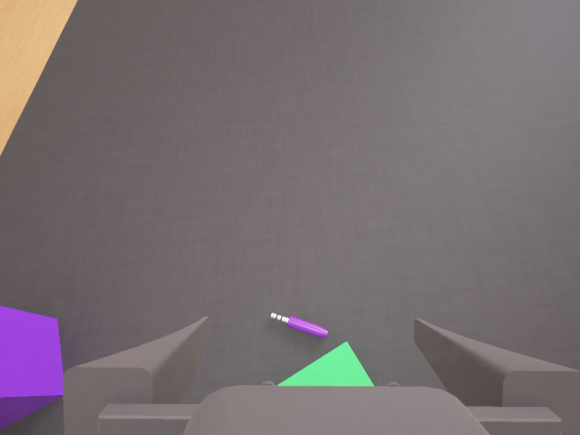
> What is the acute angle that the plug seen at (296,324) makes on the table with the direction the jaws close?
Around 19 degrees
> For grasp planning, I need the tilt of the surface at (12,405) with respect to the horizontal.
Around 90 degrees
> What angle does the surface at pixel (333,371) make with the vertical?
Around 90 degrees
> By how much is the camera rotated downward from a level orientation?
Around 61 degrees
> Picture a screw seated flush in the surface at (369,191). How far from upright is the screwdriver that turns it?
Around 0 degrees
